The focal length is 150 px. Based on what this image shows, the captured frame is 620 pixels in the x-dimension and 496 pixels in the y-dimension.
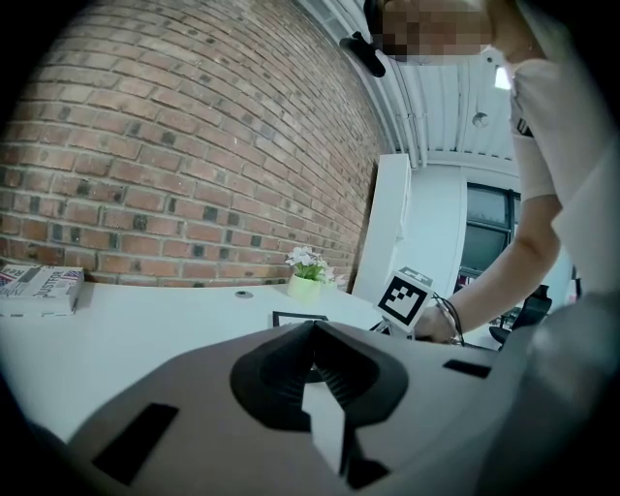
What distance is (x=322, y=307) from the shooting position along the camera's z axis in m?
0.48

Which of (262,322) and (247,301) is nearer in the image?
(262,322)

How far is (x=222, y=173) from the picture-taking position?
0.39 meters

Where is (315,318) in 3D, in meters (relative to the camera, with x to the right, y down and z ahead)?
(0.015, 0.201, 0.397)

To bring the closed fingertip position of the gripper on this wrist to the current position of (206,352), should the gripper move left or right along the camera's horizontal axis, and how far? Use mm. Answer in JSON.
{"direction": "left", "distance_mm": 60}

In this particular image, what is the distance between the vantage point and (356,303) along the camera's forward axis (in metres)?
0.59

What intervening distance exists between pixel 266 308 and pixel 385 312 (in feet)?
1.05

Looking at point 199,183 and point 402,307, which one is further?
point 199,183

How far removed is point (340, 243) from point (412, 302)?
2.852ft

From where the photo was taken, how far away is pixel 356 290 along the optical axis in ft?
3.94

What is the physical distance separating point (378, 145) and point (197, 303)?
1.89 meters

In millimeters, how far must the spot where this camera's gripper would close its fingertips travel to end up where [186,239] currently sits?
445

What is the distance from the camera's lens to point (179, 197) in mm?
311

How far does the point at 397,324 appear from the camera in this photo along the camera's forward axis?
0.550 ft

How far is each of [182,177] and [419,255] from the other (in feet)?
8.07

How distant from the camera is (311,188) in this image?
0.69m

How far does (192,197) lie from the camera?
1.106 feet

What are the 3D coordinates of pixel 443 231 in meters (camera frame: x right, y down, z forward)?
(1.919, -0.259, 1.664)

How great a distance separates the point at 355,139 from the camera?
35.90 inches

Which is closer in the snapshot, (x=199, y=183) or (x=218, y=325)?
(x=218, y=325)

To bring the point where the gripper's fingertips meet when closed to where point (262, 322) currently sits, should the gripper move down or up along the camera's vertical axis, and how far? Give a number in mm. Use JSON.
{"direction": "down", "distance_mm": 122}

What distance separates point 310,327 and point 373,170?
155.4 centimetres

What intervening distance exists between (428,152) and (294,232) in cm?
285.1

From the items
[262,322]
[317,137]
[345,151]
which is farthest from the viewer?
[345,151]

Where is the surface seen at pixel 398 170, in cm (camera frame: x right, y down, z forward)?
(77.1, -69.1, 106.5)

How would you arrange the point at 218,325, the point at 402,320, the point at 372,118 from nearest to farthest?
the point at 402,320 < the point at 218,325 < the point at 372,118

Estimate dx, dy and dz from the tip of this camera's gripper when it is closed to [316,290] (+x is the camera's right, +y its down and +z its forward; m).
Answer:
(0.014, 0.099, 0.415)
